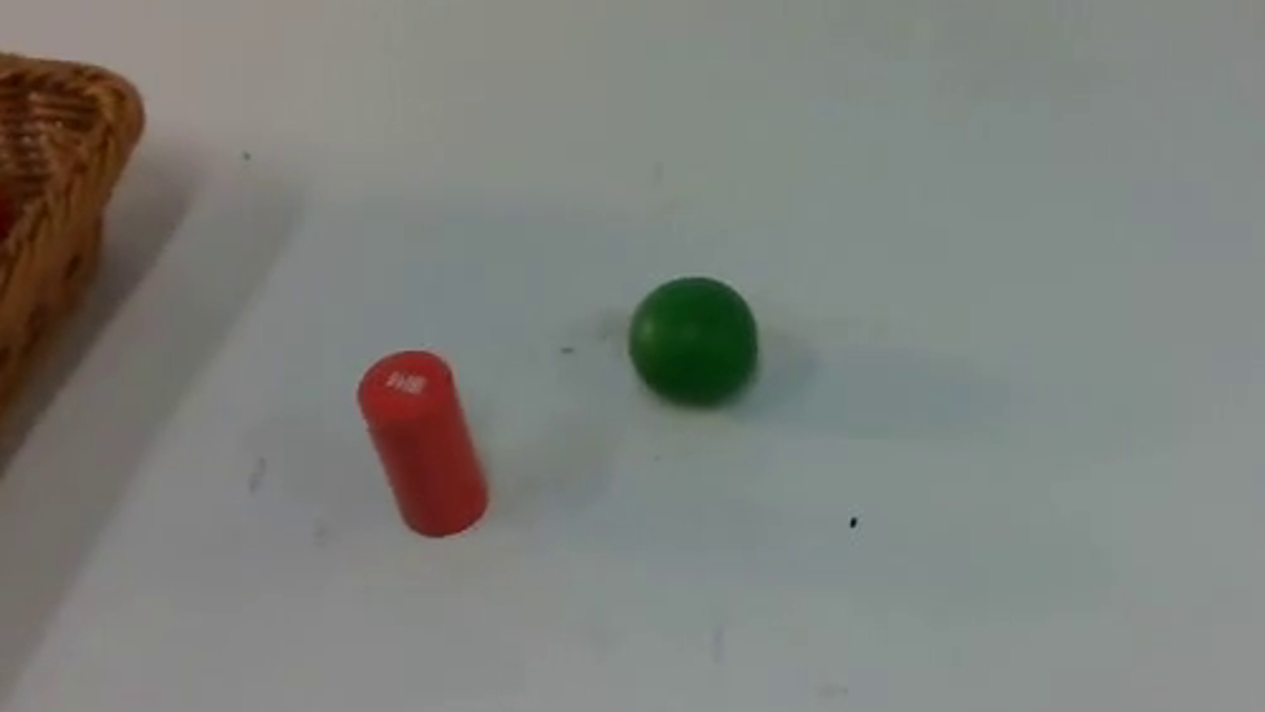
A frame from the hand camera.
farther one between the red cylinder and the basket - The basket.
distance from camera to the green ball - 20 inches.
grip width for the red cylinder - 1 inch.
